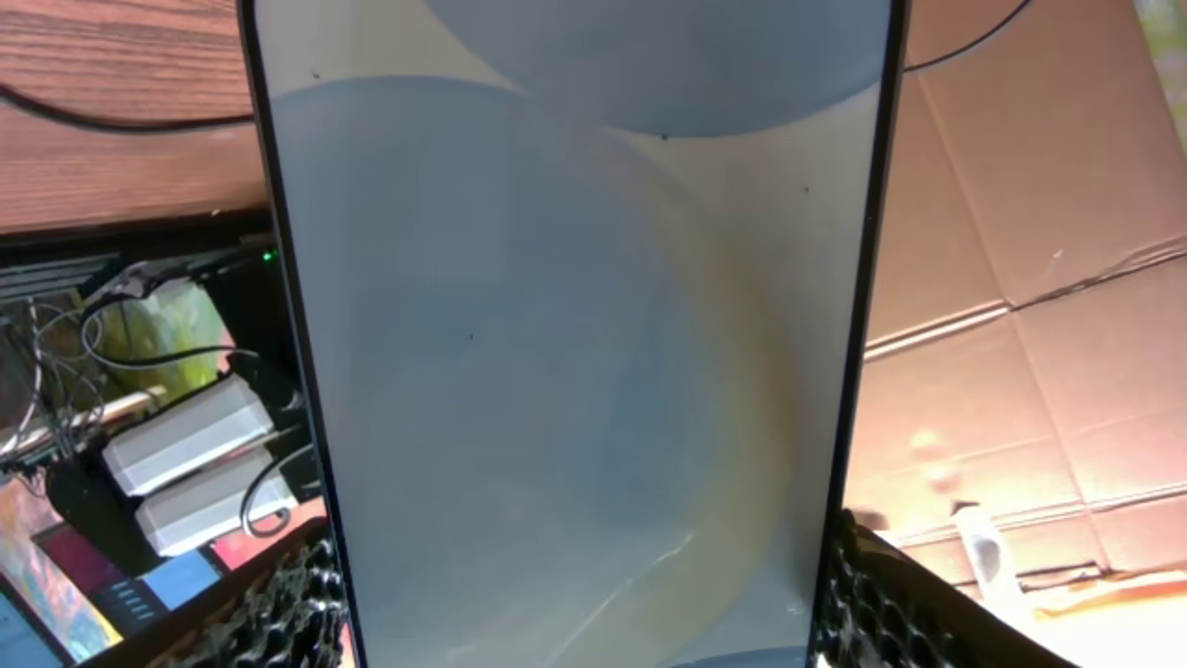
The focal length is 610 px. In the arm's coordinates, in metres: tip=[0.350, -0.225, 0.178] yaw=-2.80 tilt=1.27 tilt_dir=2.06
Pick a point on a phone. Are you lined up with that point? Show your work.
Phone: pixel (577, 334)
Spot straight below the gripper: (589, 548)
Offset right in the picture ≈ 0.014 m
Offset up in the picture ≈ 0.013 m
Picture right, in the arm's axes = (cos(yaw), sin(yaw)) = (cos(-2.80), sin(-2.80)) = (-0.942, -0.335)
Picture up, in the arm's axes = (-sin(yaw), cos(yaw)) = (0.335, -0.942)
Move = offset right × picture right + offset up × picture up = 0.014 × (-0.942, -0.335) + 0.013 × (0.335, -0.942) = (-0.009, -0.017) m
Goal = tip + move = (0.350, -0.225) + (-0.009, -0.017) = (0.341, -0.242) m
Distance to move = √((-0.009)² + (-0.017)²) = 0.019 m
Lined up (within 0.02 m)? 0.019 < 0.02, so yes
